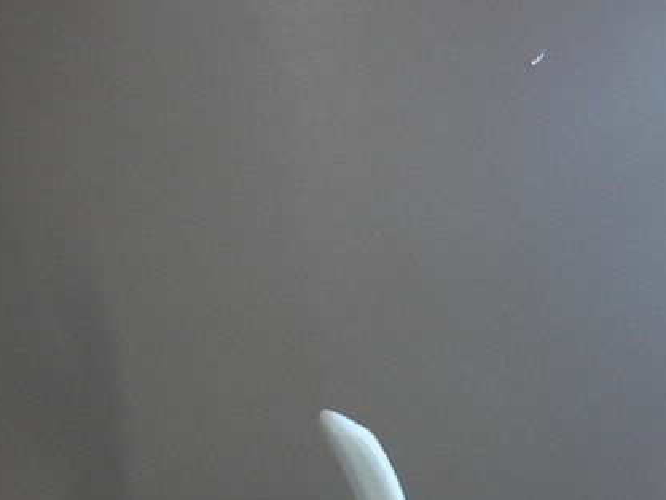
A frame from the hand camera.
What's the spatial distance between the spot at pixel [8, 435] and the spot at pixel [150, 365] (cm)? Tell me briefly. Around 5 centimetres, point to point.
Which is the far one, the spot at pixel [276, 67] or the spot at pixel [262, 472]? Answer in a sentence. The spot at pixel [276, 67] is the more distant one.
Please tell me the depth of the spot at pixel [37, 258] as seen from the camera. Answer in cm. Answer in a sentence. It's roughly 27 centimetres from the lens.
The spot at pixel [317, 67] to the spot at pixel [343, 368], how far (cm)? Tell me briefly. Around 13 centimetres, point to point.
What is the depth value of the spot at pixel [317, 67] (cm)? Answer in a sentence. I'd estimate 33 centimetres.
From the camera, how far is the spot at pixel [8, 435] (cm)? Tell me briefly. Close to 26 centimetres.
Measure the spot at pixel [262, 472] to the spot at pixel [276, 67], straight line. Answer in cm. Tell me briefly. ~17 centimetres
